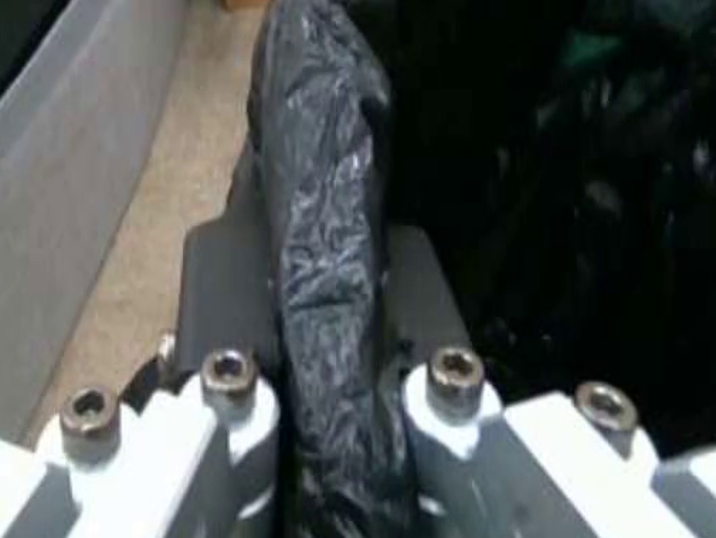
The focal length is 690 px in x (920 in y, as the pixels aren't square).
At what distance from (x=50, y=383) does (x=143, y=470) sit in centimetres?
61.9

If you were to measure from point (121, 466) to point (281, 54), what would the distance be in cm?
6.5

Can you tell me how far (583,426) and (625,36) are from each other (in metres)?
0.132

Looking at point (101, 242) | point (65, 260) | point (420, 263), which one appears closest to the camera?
point (420, 263)

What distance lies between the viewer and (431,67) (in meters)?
0.176

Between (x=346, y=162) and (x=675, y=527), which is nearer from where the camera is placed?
(x=675, y=527)

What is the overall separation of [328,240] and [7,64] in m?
0.581

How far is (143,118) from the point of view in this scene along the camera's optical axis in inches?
32.56

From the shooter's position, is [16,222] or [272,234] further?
[16,222]

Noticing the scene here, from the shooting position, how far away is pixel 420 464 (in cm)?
9.5

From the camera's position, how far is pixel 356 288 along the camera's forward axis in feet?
0.330

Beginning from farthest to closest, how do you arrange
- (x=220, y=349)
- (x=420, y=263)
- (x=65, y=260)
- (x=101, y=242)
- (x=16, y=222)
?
(x=101, y=242) → (x=65, y=260) → (x=16, y=222) → (x=420, y=263) → (x=220, y=349)

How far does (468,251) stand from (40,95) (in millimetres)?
502

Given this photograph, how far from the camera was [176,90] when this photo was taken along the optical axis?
0.954 meters

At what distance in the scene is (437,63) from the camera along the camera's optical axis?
17.6 cm

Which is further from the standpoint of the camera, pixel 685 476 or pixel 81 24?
pixel 81 24

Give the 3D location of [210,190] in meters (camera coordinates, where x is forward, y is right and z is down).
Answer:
(0.815, -0.178, -0.071)

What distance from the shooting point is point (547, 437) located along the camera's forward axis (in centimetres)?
8.3

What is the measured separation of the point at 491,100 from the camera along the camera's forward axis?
19.3 cm

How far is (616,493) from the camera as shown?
3.04 inches

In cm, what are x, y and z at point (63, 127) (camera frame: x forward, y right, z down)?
(61.1, -27.6, -10.0)

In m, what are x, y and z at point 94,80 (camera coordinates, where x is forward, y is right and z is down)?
(0.674, -0.271, -0.146)

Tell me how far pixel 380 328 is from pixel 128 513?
4.3cm
